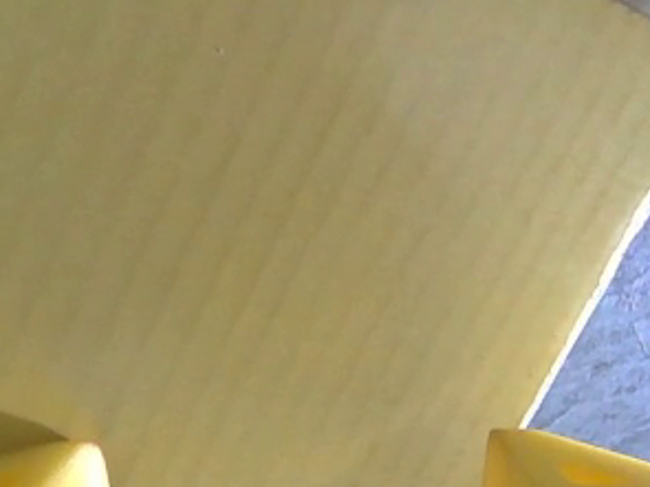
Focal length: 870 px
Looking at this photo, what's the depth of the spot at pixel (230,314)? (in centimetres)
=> 8.8
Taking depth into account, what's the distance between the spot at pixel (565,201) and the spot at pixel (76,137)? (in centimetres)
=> 5.4
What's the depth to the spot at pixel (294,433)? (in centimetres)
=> 9.8
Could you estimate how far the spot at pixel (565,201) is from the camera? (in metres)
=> 0.097
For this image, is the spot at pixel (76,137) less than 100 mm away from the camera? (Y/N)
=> Y
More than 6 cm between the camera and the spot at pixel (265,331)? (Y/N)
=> Y
